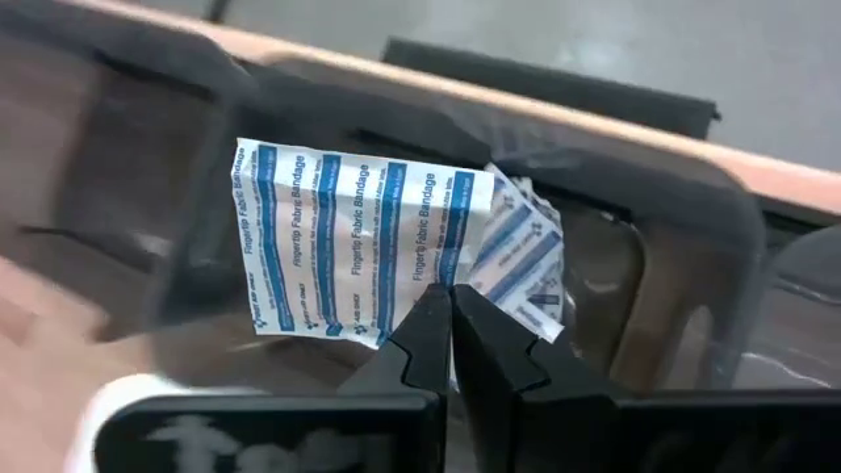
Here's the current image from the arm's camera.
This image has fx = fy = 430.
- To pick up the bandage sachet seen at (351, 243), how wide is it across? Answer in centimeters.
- Approximately 6.0 cm.
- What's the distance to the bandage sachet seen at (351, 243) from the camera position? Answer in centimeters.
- Approximately 10.9 cm.
